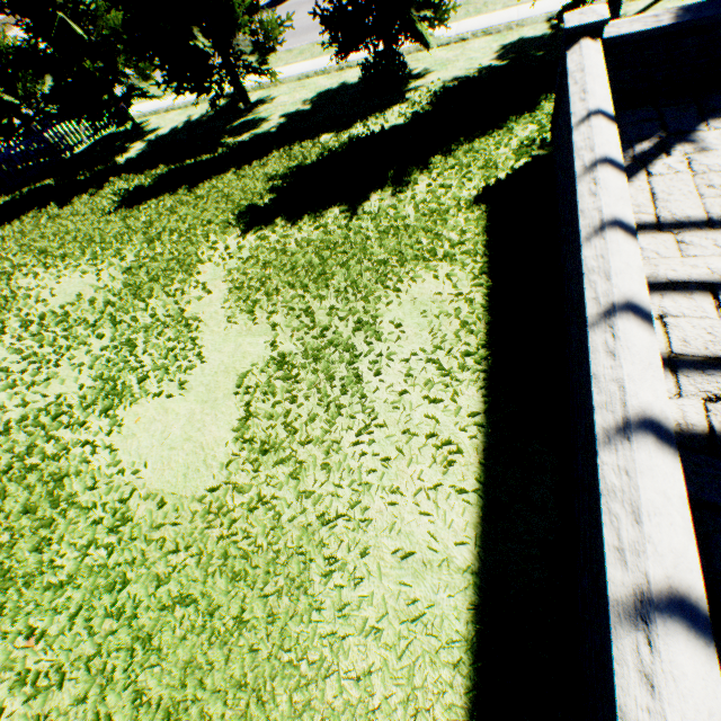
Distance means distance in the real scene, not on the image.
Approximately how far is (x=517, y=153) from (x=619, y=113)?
140cm

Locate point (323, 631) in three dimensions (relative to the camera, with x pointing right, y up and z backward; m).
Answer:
(-0.26, -1.91, -2.54)

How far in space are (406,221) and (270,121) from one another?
9083 millimetres

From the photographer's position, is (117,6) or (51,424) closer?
(51,424)

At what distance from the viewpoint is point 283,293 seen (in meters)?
5.12

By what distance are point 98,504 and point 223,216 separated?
5.57 meters

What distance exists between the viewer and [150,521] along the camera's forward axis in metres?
3.41

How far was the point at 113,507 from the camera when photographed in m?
3.62

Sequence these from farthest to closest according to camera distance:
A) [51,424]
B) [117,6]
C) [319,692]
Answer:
[117,6]
[51,424]
[319,692]

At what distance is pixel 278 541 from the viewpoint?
3.03 meters

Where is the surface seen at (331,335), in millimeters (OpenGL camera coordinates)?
(-347, 306, -4352)

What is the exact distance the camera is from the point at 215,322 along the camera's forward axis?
509 centimetres

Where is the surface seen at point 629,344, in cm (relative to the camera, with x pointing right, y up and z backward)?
(159, 10, -213)

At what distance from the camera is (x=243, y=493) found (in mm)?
3342

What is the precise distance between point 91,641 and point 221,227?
6220mm

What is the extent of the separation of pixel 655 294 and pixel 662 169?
6.04 feet

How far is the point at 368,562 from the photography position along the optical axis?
2.76m

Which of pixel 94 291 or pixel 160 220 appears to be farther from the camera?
pixel 160 220

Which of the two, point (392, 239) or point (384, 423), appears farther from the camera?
point (392, 239)

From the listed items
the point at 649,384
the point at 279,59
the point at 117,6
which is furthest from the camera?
the point at 279,59

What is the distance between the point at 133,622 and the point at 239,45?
14.5 m

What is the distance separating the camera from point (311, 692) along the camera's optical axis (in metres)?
2.39

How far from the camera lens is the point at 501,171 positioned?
5.74m
